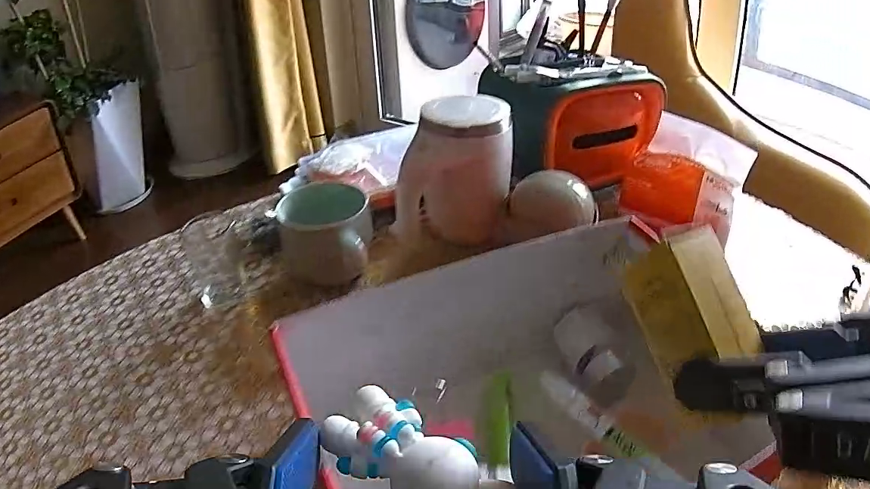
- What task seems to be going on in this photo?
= Grippers seem to be moving small items into or out of a shallow box on a table.
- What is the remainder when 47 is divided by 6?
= The remainder is 5.
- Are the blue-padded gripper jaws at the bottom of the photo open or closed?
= Partly open, around an object
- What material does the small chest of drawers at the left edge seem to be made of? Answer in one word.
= Wood
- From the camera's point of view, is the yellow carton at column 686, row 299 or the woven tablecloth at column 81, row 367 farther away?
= woven tablecloth
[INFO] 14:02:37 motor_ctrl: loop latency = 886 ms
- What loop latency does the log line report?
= 886 ms
